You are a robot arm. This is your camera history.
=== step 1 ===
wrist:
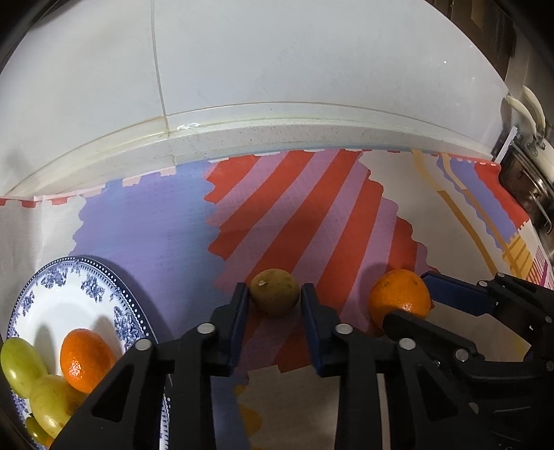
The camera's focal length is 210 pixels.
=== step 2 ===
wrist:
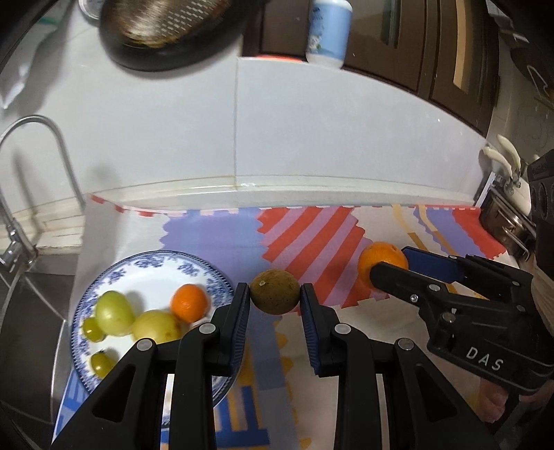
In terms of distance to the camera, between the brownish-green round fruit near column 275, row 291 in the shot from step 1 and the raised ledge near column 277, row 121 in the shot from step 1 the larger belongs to the raised ledge.
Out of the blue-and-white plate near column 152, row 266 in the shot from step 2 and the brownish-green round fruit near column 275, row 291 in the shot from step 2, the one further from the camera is the blue-and-white plate.
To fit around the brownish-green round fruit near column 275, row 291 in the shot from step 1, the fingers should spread 1 in.
